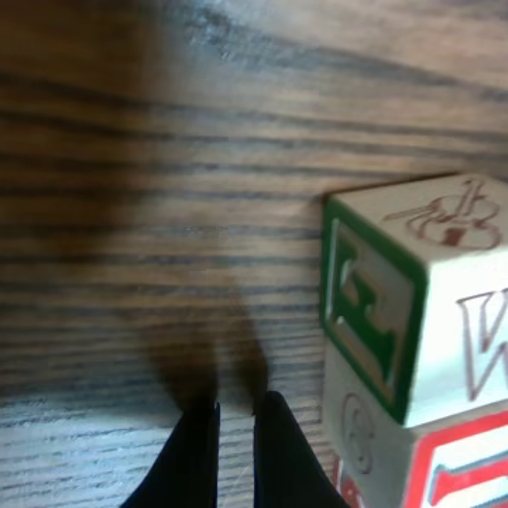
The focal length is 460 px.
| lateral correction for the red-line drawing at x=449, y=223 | Right. |
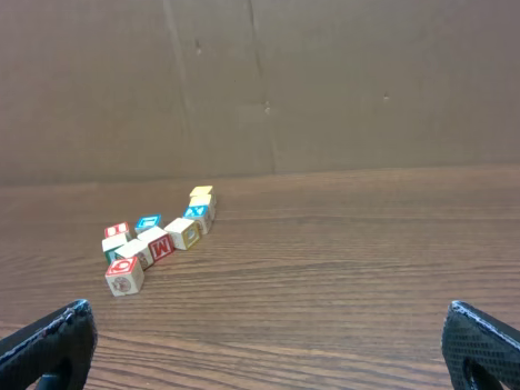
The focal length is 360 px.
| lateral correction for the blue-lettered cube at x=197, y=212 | Left. |
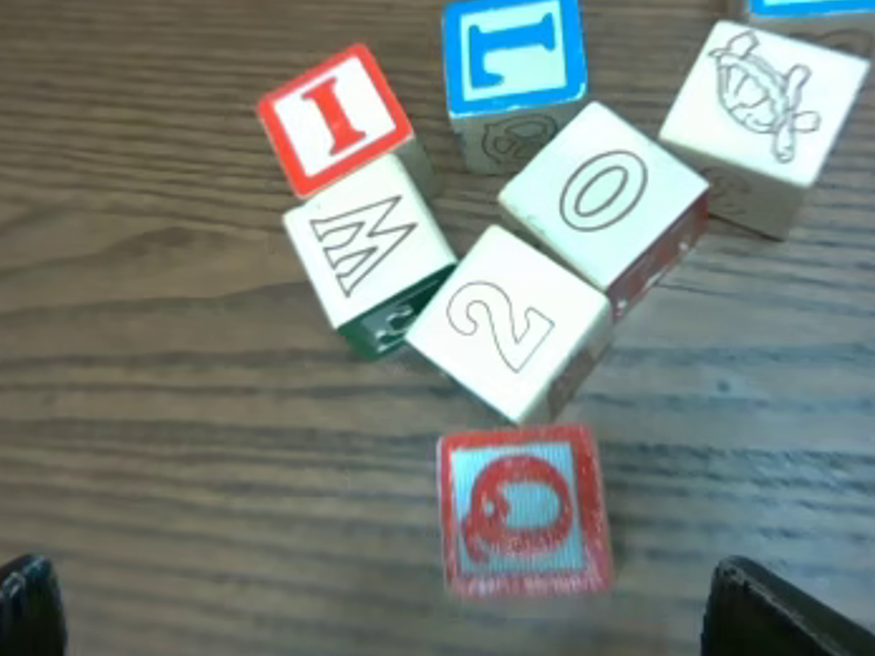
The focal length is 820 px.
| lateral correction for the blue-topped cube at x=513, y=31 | Right. |
